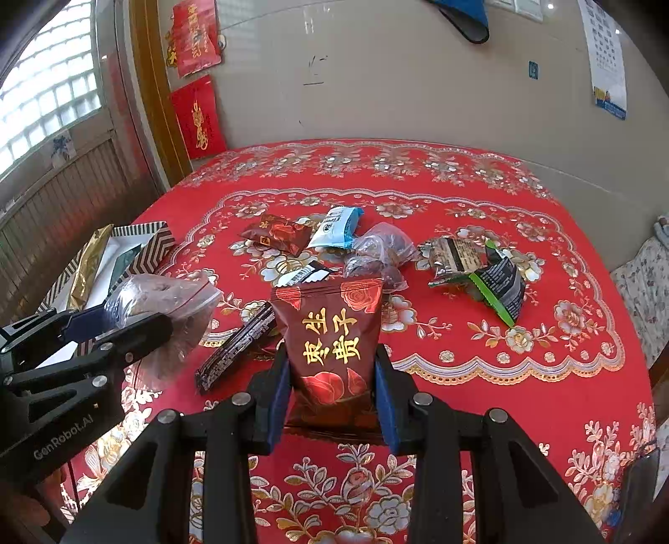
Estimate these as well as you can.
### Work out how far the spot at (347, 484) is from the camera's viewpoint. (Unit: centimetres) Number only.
12.1

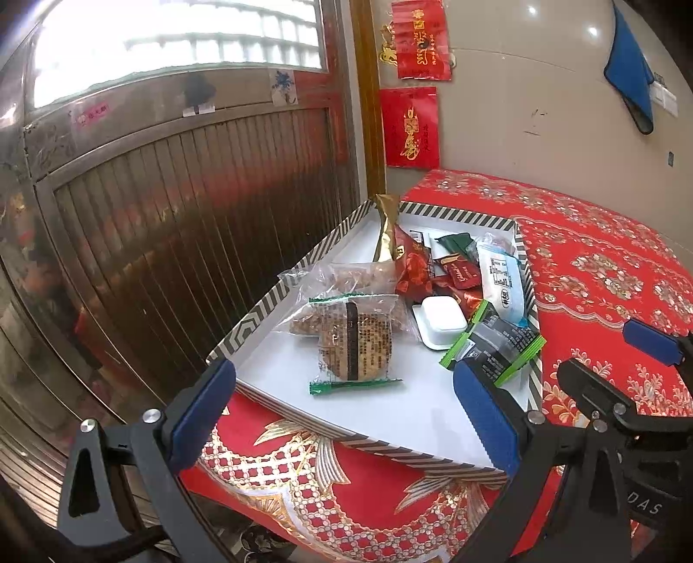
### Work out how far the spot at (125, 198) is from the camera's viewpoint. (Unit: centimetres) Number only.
23.5

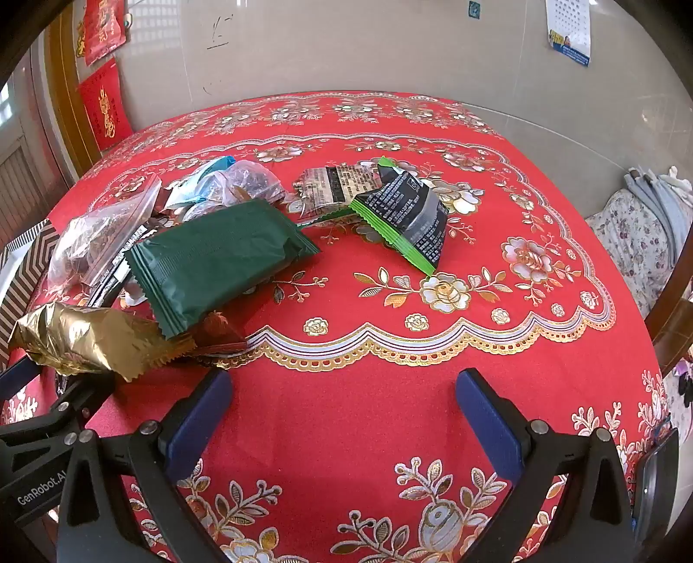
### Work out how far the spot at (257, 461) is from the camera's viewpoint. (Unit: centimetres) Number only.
9.1

